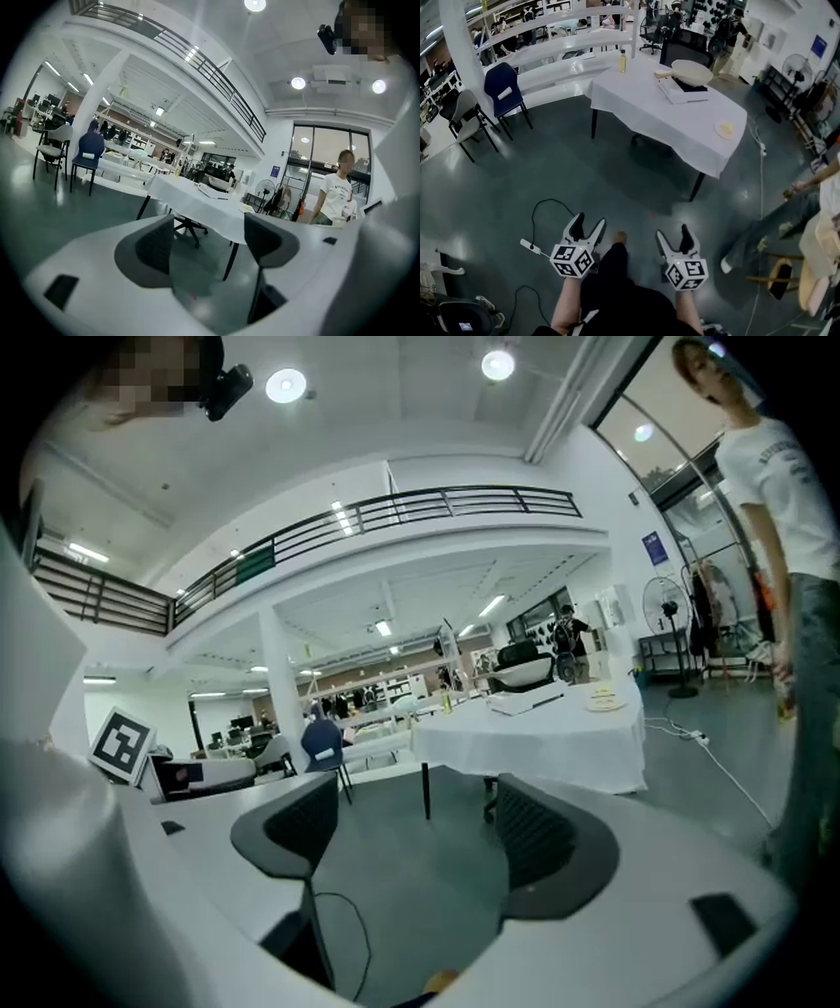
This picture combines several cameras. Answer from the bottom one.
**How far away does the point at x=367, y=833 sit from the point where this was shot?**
4.0 ft

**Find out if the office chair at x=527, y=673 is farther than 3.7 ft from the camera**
Nope

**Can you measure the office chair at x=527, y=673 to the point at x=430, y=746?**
2.1 ft

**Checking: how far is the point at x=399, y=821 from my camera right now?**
4.4 ft

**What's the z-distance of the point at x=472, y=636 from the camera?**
19.7 ft

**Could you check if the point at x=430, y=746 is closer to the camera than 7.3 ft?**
Yep

